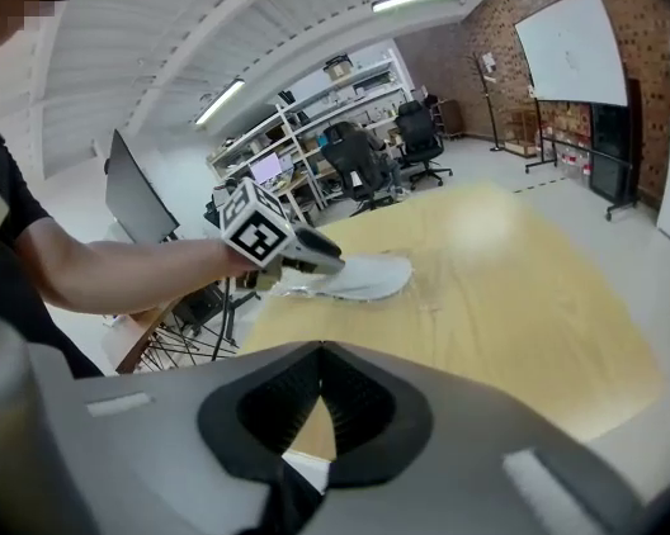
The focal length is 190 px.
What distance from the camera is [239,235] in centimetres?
20.9

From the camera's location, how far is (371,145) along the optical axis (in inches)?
69.34

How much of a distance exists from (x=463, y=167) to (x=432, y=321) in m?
3.163

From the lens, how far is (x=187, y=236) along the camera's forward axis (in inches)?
104.38

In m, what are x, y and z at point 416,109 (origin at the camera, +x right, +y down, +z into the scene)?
(1.182, -2.163, 2.054)

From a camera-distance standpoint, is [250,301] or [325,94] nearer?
[250,301]

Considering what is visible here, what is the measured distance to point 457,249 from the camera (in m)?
0.322

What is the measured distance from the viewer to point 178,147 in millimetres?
2476

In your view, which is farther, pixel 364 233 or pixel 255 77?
pixel 255 77

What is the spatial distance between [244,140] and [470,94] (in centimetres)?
470.8

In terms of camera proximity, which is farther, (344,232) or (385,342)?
(344,232)

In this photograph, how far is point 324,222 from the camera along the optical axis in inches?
111.24

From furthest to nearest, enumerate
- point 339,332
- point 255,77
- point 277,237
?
point 255,77, point 339,332, point 277,237

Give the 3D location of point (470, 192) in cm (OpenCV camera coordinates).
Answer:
(37.1, -19.6, 44.0)

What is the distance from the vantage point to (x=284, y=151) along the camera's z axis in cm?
284.2

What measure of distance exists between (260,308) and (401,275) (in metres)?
1.713

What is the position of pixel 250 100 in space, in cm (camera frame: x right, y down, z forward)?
(-159.9, -317.1, 267.3)

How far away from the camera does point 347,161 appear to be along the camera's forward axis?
179.8 centimetres

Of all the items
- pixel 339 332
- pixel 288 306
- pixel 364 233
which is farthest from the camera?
pixel 364 233

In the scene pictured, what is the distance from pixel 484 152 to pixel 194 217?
514.9 cm

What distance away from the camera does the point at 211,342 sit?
5.384ft

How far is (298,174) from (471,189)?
2841 millimetres

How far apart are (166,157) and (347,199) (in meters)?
3.328
